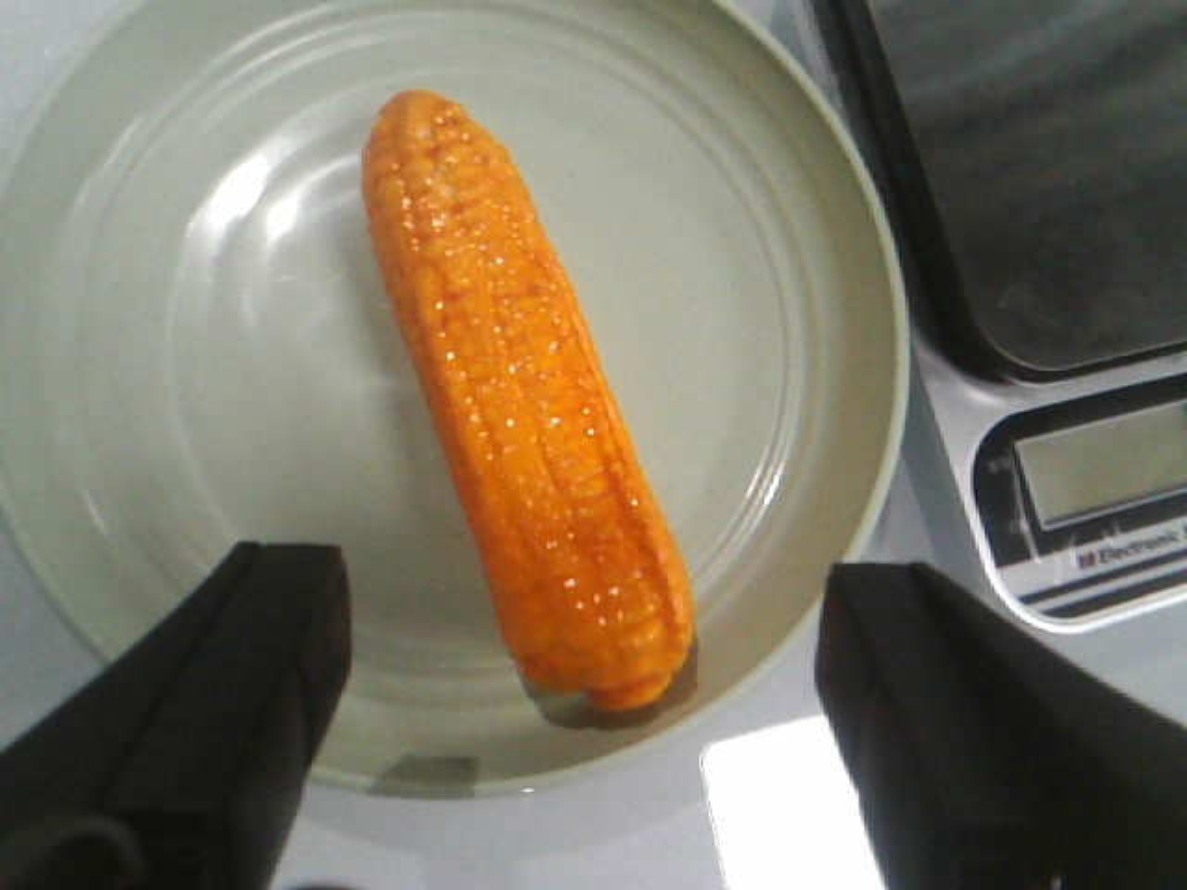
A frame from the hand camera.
### I'm about to grab the corn at (587, 575). How wide is it (millimeters)? Just the number.
35

### Could you tell me how far apart the corn at (587, 575) and the plate at (208, 384) really are (millimeters)? Just the number.
100

### Measure longest side of the corn at (587, 575). (in millimeters) Just the number.
136

